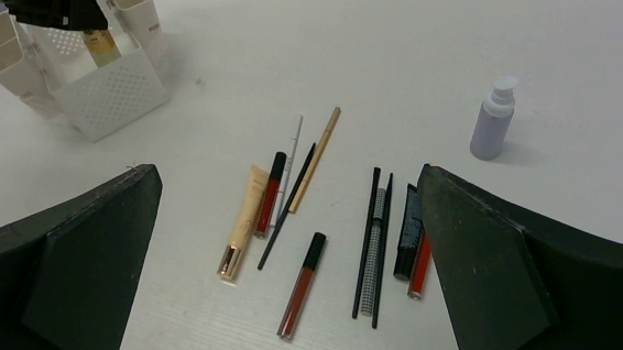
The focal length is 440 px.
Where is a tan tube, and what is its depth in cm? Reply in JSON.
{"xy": [246, 220], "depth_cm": 45.7}
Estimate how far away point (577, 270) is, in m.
0.07
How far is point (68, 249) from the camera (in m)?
0.09
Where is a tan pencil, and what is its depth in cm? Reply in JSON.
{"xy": [315, 157], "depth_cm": 50.4}
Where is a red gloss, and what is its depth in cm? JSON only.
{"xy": [303, 284], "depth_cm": 41.1}
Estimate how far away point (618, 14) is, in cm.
58.2
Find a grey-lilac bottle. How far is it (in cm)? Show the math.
Position in the image: (493, 121)
Endpoints: (479, 112), (510, 122)
Span in the image = √((510 - 479)² + (122 - 112)²) = 33 px
Actual span ≈ 3.0 cm
Depth = focal length × actual span / span in the image = 440 × 3.0 / 33 = 40.0 cm
